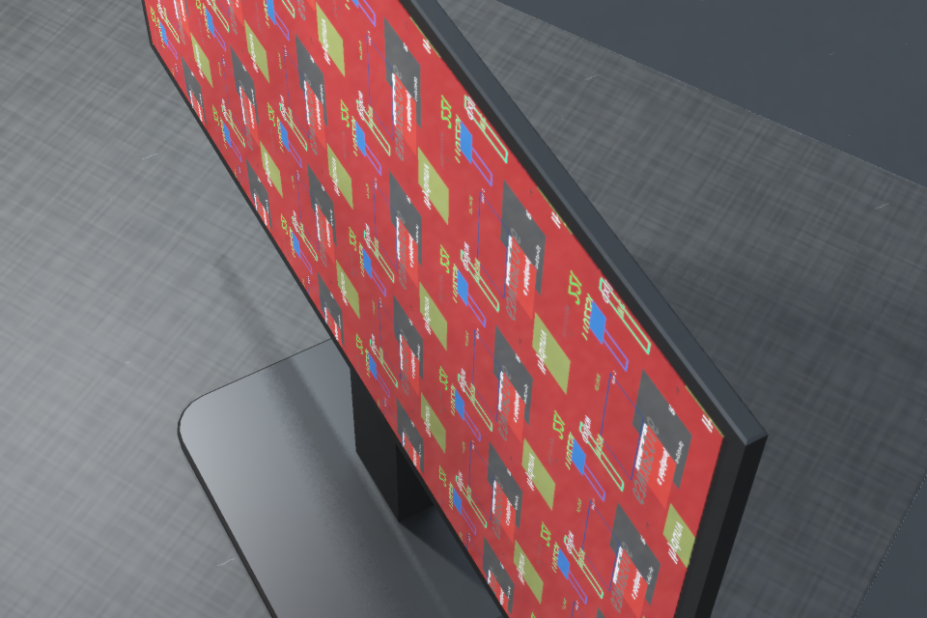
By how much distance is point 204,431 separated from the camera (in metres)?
1.030

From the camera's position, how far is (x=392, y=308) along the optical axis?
77.4 centimetres

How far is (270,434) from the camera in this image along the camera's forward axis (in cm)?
102.9

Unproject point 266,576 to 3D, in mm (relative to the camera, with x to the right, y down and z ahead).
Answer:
(-114, 154, 975)

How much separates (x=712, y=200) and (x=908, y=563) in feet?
2.518

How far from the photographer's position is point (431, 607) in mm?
965

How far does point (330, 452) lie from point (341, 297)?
0.192 m

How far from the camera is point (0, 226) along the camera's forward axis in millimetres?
1130

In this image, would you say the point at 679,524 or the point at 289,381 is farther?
the point at 289,381

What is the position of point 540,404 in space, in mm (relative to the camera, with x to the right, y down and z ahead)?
(29, 36, 639)

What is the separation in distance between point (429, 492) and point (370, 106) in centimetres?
25.0

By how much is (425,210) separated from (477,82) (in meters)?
0.112

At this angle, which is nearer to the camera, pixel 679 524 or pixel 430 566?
pixel 679 524

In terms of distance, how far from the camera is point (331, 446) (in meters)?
1.025

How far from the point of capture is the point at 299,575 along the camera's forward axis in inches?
38.41

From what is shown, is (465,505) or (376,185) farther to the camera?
(465,505)

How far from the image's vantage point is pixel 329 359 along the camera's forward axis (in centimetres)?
106.1
